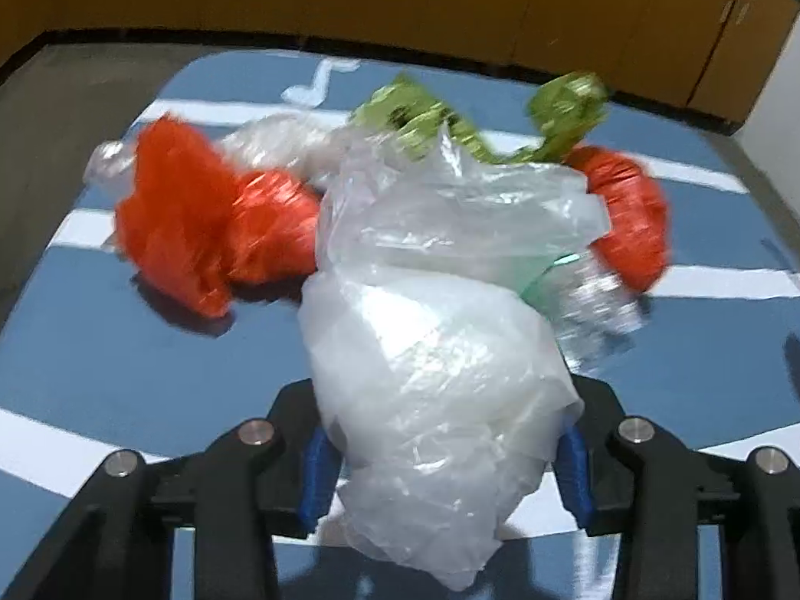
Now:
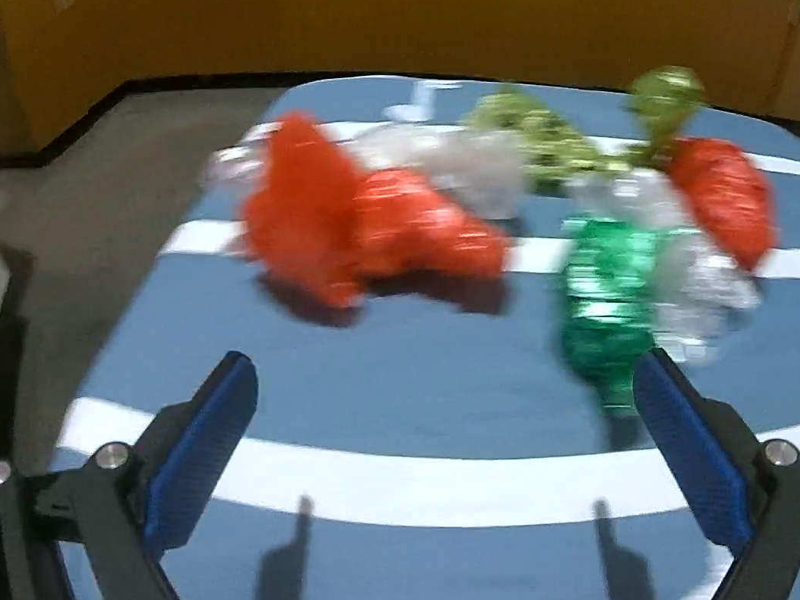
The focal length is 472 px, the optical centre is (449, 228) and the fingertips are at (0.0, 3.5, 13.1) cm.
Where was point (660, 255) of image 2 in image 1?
[542, 277]
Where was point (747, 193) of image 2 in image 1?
[640, 212]
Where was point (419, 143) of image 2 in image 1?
[305, 139]
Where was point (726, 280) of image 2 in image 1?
[607, 302]
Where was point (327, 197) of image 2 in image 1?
[199, 204]
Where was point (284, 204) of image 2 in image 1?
[156, 211]
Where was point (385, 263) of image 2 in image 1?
[257, 270]
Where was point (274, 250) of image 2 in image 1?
[147, 257]
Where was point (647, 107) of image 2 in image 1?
[547, 113]
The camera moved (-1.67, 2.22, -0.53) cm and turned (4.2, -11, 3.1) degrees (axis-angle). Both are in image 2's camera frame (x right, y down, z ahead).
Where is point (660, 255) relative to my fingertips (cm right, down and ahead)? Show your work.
Same point in image 1: (542, 277)
Lens distortion: small
With the camera's turn undone = (542, 277) rotated by (-4.2, 11, -3.1) degrees = (646, 308)
Shift in y = 308 - 255 = 53 px
Pixels from centre = 308 - 228 = 80 px
Depth = (focal length * move down - pixels from centre * move ahead) / shift = (472 * 2.22 - 80 * (-0.53)) / 53 = (1047.84 - (-42.4)) / 53 = 1090.24 / 53 = 20.6 cm
Right of the camera: about 10.0 cm
Down from the camera: about 1.3 cm
From the fingertips = (right, down, depth) - fingertips = (10.0, 1.3, 20.6) - (0.0, 3.5, 13.1) = (10.0, -2.2, 7.5) cm
Would the fingertips close on that exact spot? no
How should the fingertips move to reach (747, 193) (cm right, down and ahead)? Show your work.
Same point in image 1: (640, 212)
Lens distortion: too large to triangulate
Depth: about 22.5 cm
Right of the camera: about 16.7 cm
Down from the camera: about -2.0 cm
From the fingertips = (right, down, depth) - fingertips = (16.7, -2.0, 22.5) - (0.0, 3.5, 13.1) = (16.7, -5.5, 9.4) cm
Would the fingertips close on that exact spot? no
